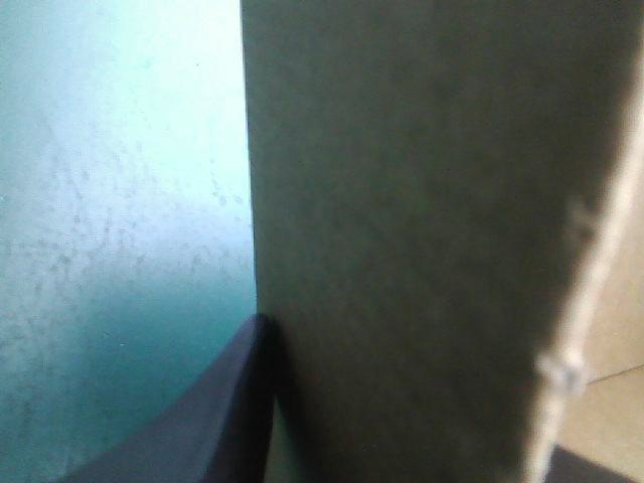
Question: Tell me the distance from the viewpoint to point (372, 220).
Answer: 3in

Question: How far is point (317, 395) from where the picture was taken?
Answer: 4in

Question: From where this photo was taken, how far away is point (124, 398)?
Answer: 11in

